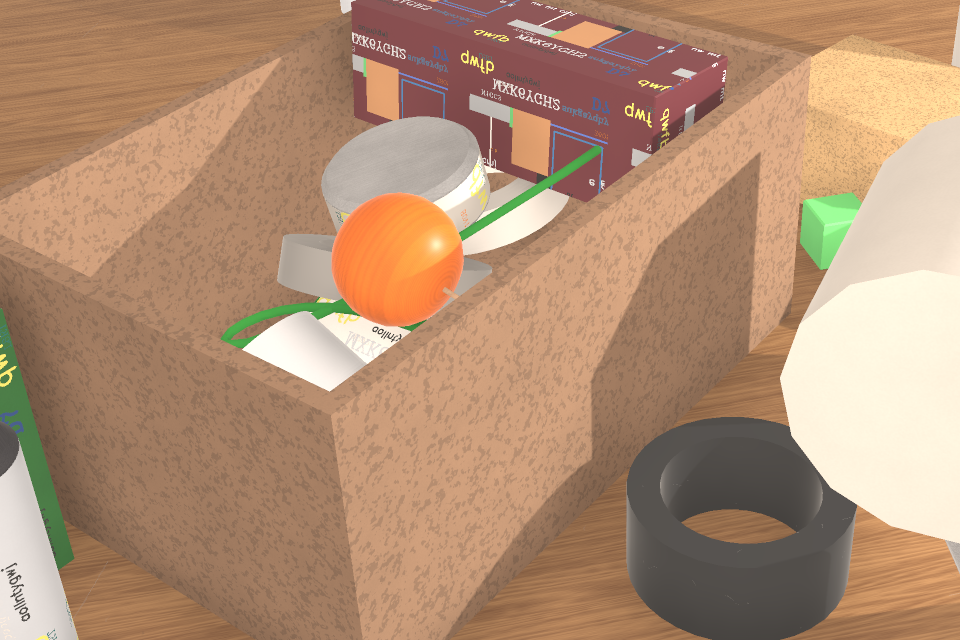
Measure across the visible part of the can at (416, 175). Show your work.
Real size ≈ 8.6 cm
Opposite edges: (323, 175), (486, 175)
Apparent size = 486 − 323 = 163 px
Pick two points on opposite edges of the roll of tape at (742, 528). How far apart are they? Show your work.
Real size ≈ 10.3 cm
Opposite edges: (627, 528), (853, 528)
Apparent size = 853 − 627 = 226 px
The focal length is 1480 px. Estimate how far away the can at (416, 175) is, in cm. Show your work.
Distance = focal length × real size ÷ apparent size = 1480 × 8.6 ÷ 163 = 78.1 cm
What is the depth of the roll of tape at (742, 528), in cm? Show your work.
Distance = focal length × real size ÷ apparent size = 1480 × 10.3 ÷ 226 = 67.5 cm
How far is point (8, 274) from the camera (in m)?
0.680
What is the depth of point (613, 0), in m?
1.305
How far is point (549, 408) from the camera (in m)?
0.698
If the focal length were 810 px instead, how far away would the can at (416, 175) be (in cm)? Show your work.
Distance = focal length × real size ÷ apparent size = 810 × 8.6 ÷ 163 = 42.7 cm
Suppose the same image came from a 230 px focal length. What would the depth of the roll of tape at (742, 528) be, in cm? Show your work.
Distance = focal length × real size ÷ apparent size = 230 × 10.3 ÷ 226 = 10.5 cm
